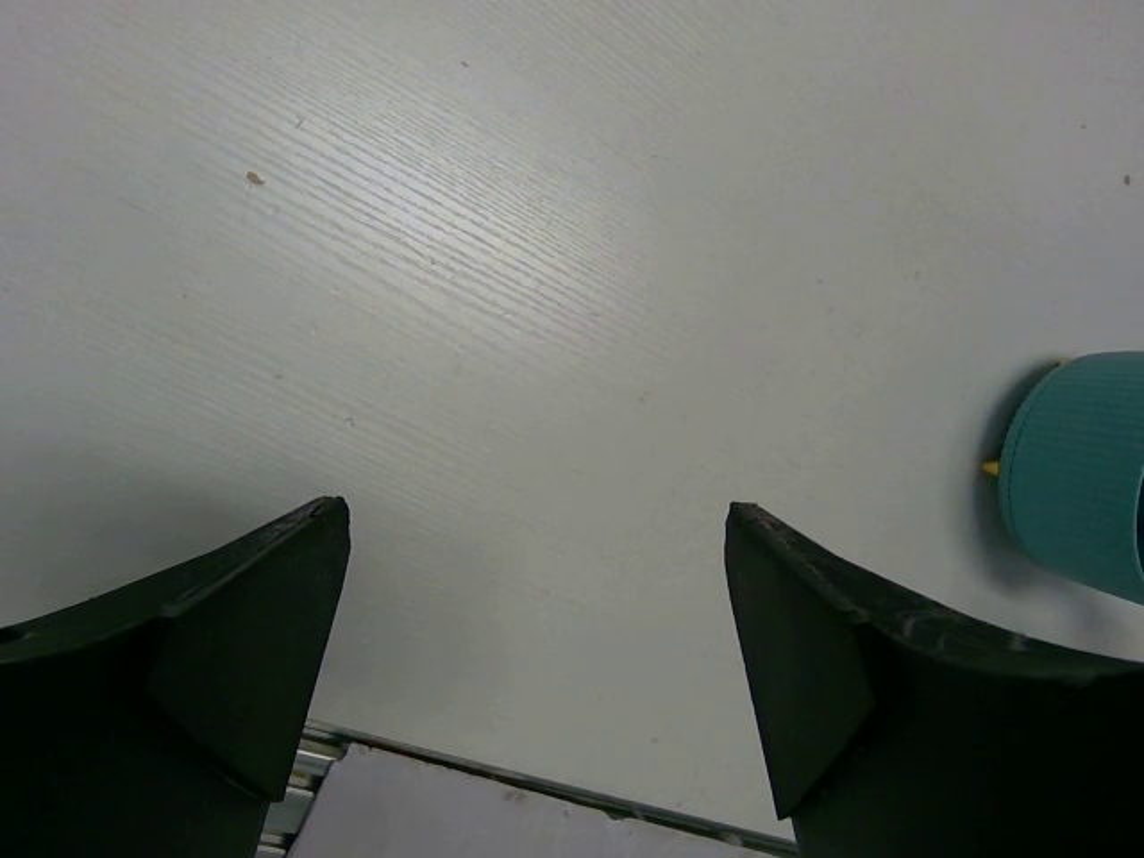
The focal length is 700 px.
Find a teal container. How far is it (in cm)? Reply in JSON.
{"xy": [1069, 478], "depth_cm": 38.6}
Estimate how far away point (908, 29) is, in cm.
37.9
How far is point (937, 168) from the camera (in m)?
0.400
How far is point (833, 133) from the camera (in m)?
0.371
